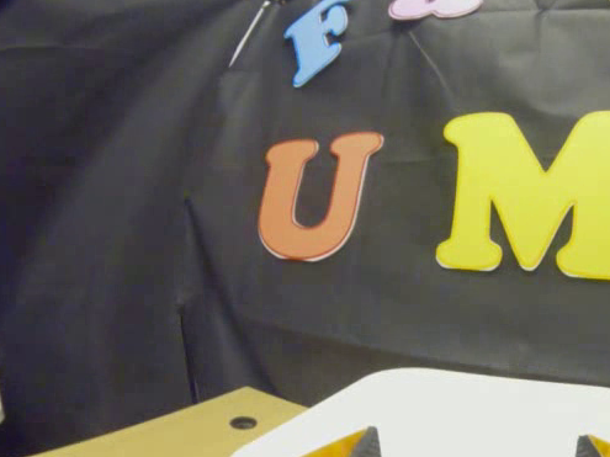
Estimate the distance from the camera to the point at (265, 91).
105.4 cm
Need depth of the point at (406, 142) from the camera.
70.4 cm
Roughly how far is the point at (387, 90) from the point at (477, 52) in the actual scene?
20.0 cm
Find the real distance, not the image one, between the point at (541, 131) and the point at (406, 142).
25.0 cm
